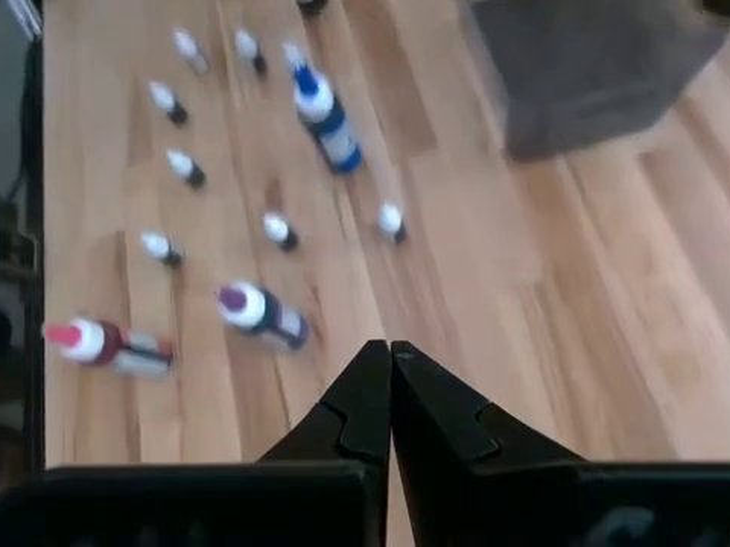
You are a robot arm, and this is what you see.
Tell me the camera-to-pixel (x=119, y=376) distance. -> I'd estimate 421 millimetres.
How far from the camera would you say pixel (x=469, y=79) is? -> Depth: 436 millimetres.
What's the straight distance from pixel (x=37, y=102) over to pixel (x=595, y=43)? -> Around 587 millimetres, point to point.
